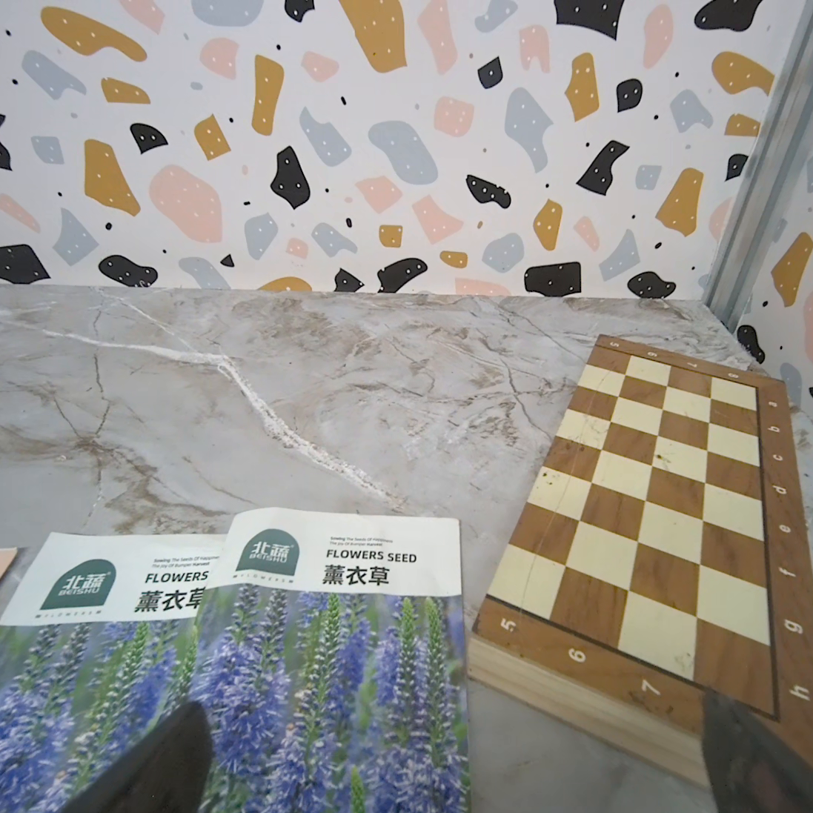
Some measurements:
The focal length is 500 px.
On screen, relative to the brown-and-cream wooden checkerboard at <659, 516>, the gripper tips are lower.
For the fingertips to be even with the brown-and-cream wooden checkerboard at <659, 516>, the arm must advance 127 mm.
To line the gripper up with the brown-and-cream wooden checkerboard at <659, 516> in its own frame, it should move 90 mm right and 43 mm down.
